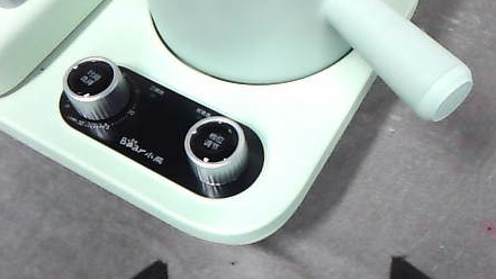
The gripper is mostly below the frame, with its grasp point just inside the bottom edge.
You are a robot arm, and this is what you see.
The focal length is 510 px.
**How far apart sideways are the gripper tips and the steamer @ (256, 16), and in what direction?**
left: 1.1 centimetres

**How far does the arm still need to advance before the fingertips are even with the steamer @ (256, 16)?**
16.4 centimetres

